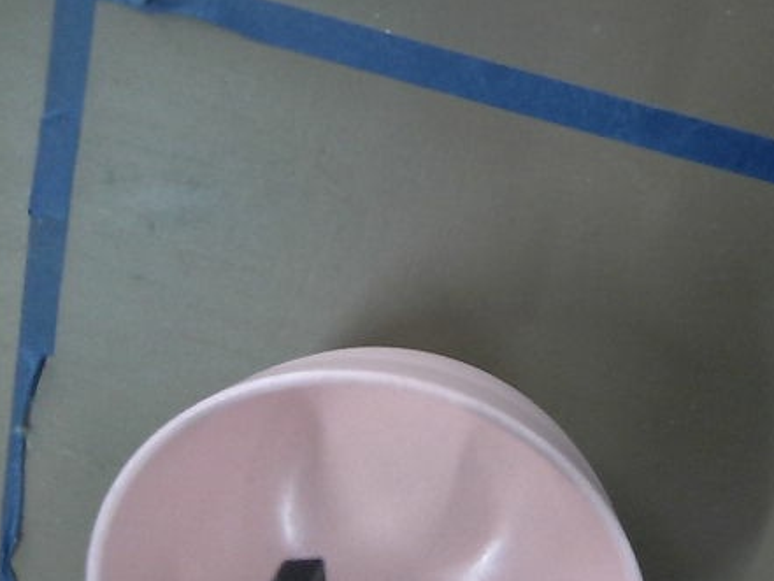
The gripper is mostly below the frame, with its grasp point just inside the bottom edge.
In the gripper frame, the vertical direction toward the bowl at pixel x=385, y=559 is down.
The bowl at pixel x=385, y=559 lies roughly 3.3 inches from the fingertips.
